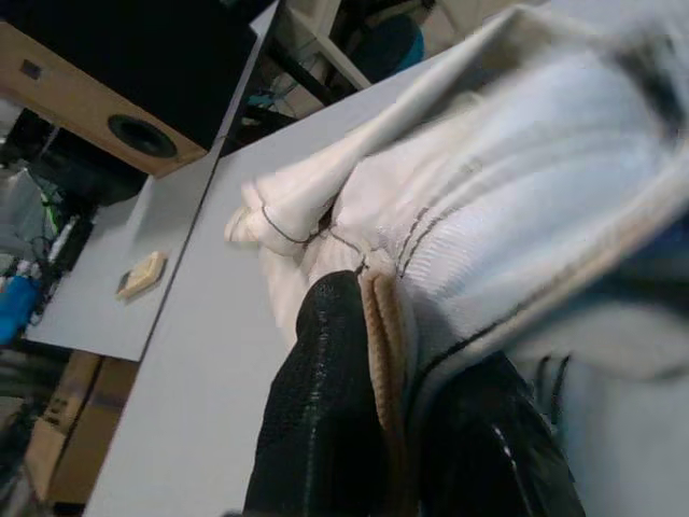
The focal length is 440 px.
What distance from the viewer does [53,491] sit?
39.99 inches

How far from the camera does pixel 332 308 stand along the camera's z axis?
2.60 inches

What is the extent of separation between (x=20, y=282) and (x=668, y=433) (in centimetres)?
133.1

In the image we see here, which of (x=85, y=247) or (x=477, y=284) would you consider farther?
(x=85, y=247)

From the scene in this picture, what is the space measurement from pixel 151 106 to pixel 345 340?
722 millimetres

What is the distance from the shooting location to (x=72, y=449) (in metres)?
1.044

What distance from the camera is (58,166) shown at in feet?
2.950

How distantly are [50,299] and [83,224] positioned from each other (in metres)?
0.206

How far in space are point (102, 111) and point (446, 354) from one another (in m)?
0.794

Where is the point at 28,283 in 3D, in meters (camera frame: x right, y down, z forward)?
(-0.815, 0.064, 1.114)

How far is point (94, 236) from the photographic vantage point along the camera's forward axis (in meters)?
1.030

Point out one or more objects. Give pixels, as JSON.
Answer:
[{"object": "garment", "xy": [484, 217]}]

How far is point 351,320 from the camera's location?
6.4cm

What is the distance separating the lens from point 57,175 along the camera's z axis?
95.1cm

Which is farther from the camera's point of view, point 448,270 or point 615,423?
point 615,423

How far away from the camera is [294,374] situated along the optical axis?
0.061 metres

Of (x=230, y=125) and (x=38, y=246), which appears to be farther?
(x=38, y=246)

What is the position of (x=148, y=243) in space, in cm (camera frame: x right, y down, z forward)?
(-34.7, -2.6, 76.3)
